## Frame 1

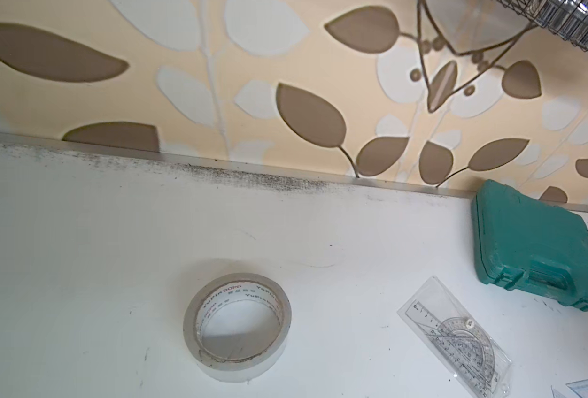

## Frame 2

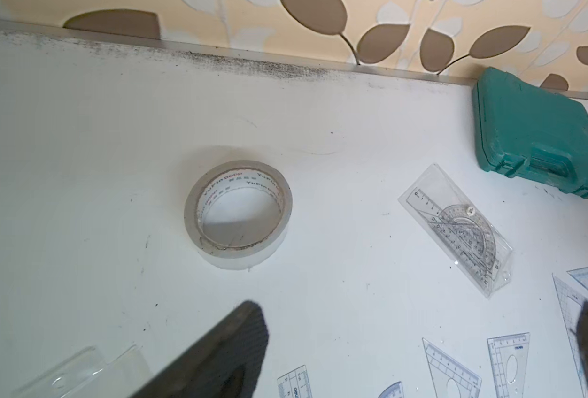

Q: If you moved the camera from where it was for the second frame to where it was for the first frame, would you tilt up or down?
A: up
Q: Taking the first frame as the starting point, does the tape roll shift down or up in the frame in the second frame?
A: up
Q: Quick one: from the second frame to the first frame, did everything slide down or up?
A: down
